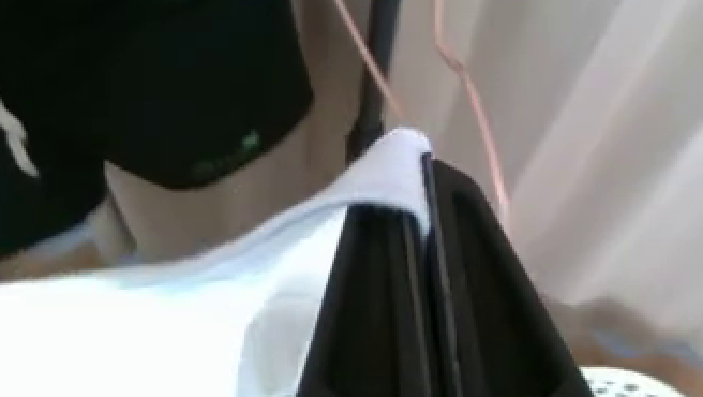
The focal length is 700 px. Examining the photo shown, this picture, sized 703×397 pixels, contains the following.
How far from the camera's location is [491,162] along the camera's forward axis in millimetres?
1005

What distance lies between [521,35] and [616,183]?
307mm

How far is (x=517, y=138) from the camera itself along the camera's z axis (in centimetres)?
94.3

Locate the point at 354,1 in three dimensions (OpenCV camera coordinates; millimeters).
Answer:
(4, -217, 768)

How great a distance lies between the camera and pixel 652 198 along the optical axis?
991 mm

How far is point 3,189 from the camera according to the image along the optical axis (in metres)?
0.656

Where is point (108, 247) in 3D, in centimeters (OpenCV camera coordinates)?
(-45.6, 9.3, 130.7)

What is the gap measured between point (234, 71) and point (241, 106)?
0.141 feet

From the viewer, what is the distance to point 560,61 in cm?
80.3

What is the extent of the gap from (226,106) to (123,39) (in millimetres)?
138

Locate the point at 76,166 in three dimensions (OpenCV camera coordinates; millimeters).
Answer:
(-277, -32, 704)

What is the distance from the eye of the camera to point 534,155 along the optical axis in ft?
3.193

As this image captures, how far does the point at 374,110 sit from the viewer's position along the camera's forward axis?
0.573m

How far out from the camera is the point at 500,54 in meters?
0.826

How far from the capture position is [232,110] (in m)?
0.738
